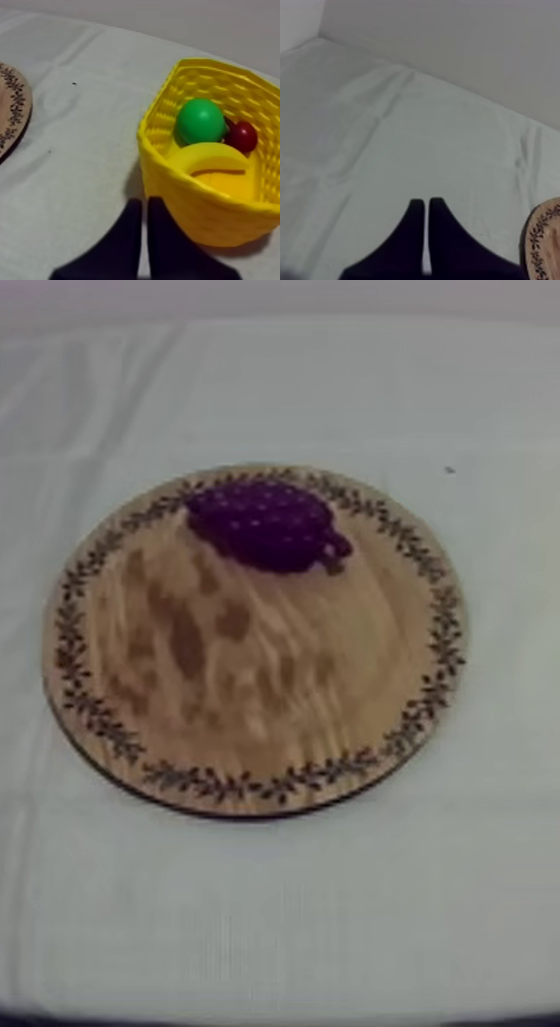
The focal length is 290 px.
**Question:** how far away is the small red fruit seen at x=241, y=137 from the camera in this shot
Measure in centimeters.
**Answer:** 37 centimeters

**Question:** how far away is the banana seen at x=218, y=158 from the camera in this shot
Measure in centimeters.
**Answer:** 35 centimeters

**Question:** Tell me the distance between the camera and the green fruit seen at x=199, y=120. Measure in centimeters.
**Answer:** 35 centimeters

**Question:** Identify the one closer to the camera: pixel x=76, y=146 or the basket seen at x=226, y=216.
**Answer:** The basket seen at x=226, y=216

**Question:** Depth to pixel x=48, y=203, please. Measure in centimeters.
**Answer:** 29 centimeters

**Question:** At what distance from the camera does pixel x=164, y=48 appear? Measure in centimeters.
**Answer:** 58 centimeters

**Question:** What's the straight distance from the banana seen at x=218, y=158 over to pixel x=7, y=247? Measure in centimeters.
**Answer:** 26 centimeters

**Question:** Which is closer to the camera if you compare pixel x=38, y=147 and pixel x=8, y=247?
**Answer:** Pixel x=8, y=247

